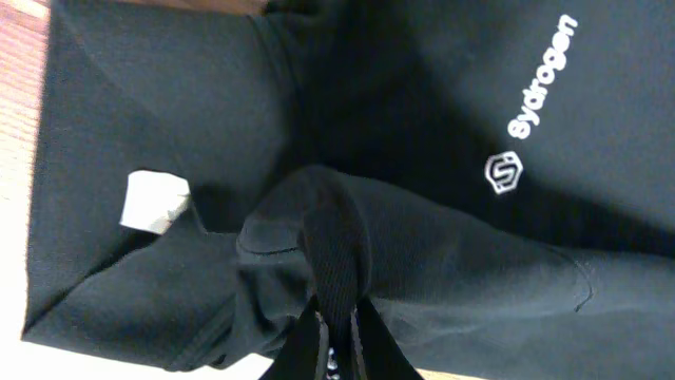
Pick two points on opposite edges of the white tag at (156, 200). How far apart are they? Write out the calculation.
Physical span ≈ 3.1 cm
Edges: (150, 232), (162, 172)
Span in pixels = √((162 - 150)² + (232 - 172)²) = 61 px
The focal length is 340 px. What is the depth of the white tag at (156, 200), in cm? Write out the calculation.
Depth = focal length × physical span / span in pixels = 340 × 3.1 / 61 = 17.3 cm
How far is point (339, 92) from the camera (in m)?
0.16
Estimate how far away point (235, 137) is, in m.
0.16
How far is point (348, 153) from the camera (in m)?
0.17
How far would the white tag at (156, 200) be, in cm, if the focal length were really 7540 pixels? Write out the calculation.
Depth = focal length × physical span / span in pixels = 7540 × 3.1 / 61 = 383.2 cm
